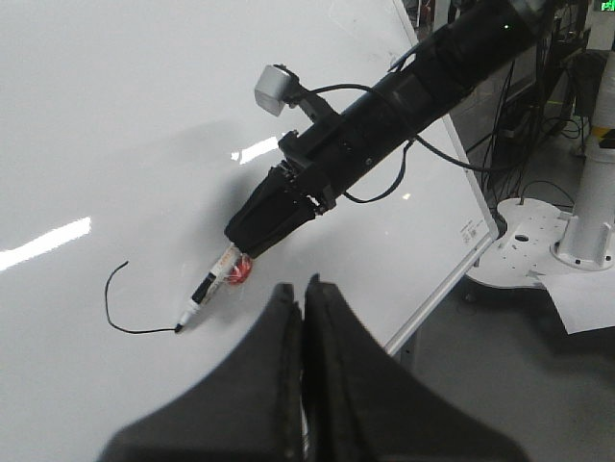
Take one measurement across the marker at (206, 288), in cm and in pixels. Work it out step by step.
Actual size ~ 8.7 cm
Opposite edges: (175, 331), (236, 248)
Size in the image = sqrt((236 - 175)**2 + (331 - 248)**2) = 103 px
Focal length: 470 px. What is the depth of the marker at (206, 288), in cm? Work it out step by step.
Distance = focal length * actual size / size in the image = 470 * 8.7 / 103 = 39.7 cm
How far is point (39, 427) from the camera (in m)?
0.330
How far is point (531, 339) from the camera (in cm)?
171.8
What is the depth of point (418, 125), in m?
0.396
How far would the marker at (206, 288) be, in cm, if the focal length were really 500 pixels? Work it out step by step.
Distance = focal length * actual size / size in the image = 500 * 8.7 / 103 = 42.2 cm
